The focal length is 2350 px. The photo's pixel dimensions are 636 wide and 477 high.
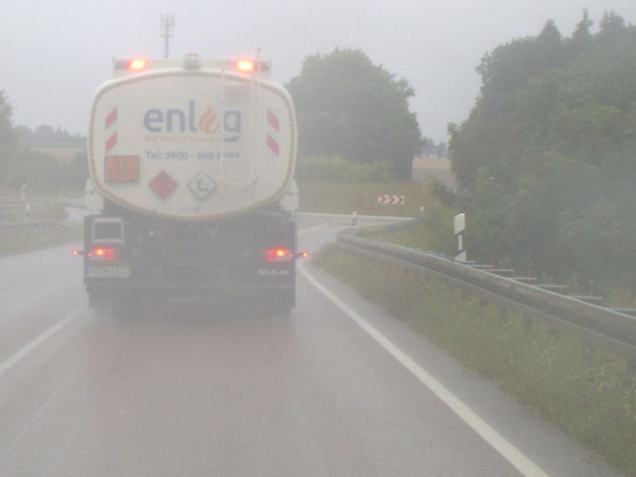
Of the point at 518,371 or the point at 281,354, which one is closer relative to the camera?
the point at 518,371

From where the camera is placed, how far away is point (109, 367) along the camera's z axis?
26200mm

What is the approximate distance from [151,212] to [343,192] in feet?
7.09

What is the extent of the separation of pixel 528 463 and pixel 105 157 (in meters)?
13.4

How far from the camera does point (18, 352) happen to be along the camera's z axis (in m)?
26.2

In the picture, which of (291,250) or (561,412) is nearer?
(561,412)

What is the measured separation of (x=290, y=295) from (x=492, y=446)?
1232 cm

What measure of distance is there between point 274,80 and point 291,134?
0.64m

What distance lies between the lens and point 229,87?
2628 cm

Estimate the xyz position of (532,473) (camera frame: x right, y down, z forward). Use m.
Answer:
(1.16, 1.26, 12.73)

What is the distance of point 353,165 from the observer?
26406mm

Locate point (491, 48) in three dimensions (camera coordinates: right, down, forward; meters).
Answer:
(1.93, -2.10, 26.18)

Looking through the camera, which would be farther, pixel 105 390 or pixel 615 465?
pixel 105 390

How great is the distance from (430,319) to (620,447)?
12.8 meters

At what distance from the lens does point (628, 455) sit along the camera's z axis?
13161 millimetres

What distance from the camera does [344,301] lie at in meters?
26.2

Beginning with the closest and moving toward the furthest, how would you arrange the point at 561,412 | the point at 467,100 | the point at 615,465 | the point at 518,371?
1. the point at 615,465
2. the point at 561,412
3. the point at 518,371
4. the point at 467,100

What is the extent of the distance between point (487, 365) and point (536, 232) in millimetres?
28470

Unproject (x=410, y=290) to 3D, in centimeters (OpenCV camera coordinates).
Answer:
(120, 67, 3056)

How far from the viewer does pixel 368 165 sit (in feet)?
86.2

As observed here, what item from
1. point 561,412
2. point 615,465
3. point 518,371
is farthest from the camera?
point 518,371

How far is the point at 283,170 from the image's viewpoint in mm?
26387

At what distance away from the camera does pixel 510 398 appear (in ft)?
57.7
